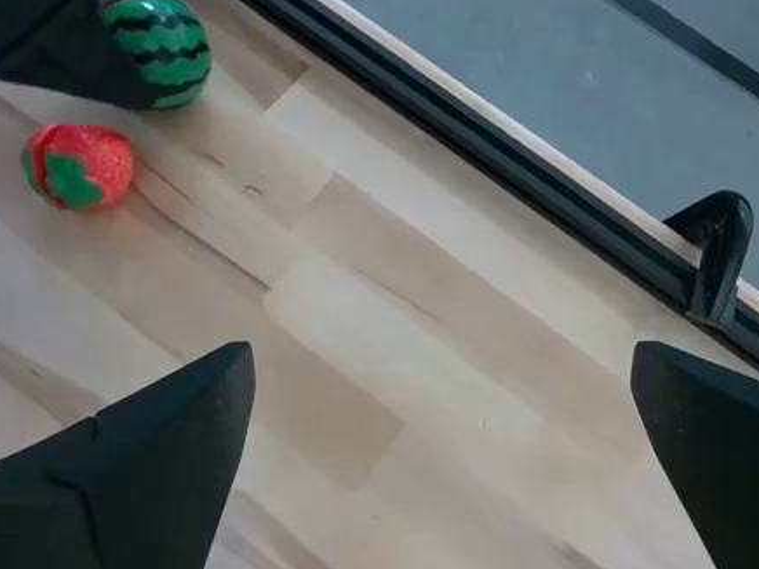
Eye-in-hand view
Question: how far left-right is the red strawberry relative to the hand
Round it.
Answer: 17 cm left

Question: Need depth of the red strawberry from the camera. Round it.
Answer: 27 cm

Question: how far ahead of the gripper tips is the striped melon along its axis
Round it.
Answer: 21 cm

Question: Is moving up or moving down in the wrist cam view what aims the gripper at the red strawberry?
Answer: Up

